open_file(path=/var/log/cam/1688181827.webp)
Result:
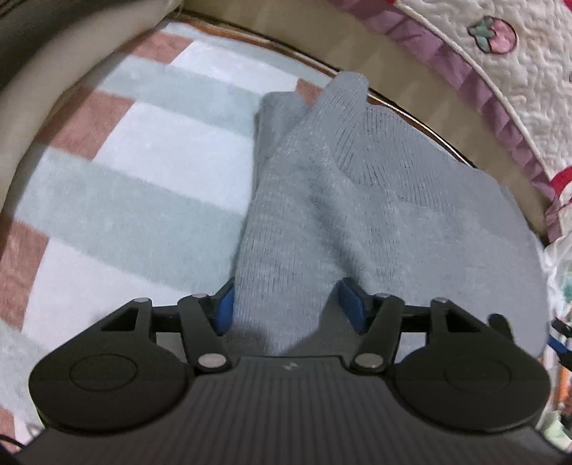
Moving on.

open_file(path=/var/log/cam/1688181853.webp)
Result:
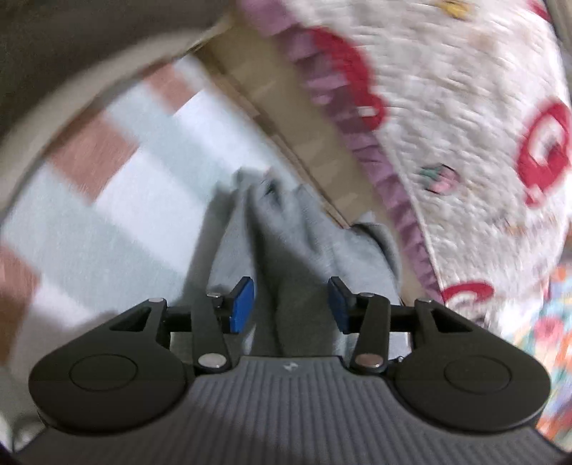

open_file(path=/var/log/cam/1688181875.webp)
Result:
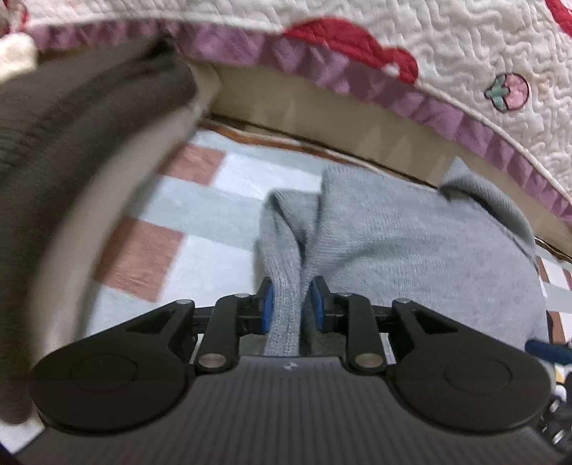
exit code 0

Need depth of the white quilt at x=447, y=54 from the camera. About 9.2 in from the camera.
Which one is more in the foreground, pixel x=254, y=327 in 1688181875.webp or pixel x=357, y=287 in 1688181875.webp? Pixel x=254, y=327 in 1688181875.webp sits closer.
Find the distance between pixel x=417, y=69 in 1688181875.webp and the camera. 10.2 in or so.
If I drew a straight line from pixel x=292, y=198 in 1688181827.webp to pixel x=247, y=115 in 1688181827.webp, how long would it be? About 4.4 in.
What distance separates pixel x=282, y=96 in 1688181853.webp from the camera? It's roughly 14.0 in from the lens.
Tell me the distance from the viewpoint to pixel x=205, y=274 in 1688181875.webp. Somewhere near 8.1 in.
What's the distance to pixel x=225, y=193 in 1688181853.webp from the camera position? 10.5 in.
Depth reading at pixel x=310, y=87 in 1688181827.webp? Roughly 11.4 in.
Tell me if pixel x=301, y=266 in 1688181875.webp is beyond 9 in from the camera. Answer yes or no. No.
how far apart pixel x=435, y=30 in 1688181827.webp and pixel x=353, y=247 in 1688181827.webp 12.2 in
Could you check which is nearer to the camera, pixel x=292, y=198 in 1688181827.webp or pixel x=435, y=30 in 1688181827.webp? It looks like pixel x=292, y=198 in 1688181827.webp is nearer.
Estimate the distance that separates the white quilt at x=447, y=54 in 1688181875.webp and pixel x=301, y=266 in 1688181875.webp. Just about 12.0 in.
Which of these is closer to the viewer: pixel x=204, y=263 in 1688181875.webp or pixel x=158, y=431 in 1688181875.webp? The nearer one is pixel x=158, y=431 in 1688181875.webp.
